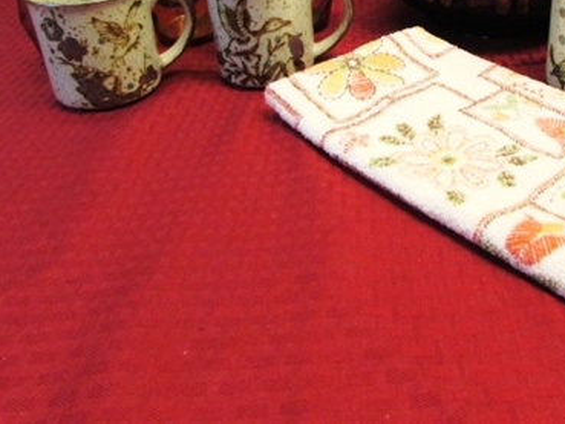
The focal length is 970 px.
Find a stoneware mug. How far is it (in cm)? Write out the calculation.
Location: (103, 35)
Opposite edges: (34, 25), (186, 46)
Apparent size = √((186 − 34)² + (46 − 25)²) = 153 px
Actual size ≈ 12.2 cm
Depth = focal length × actual size / apparent size = 970 × 12.2 / 153 = 77.3 cm
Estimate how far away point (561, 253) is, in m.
0.607
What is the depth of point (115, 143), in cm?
74.8
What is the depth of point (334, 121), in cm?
74.0
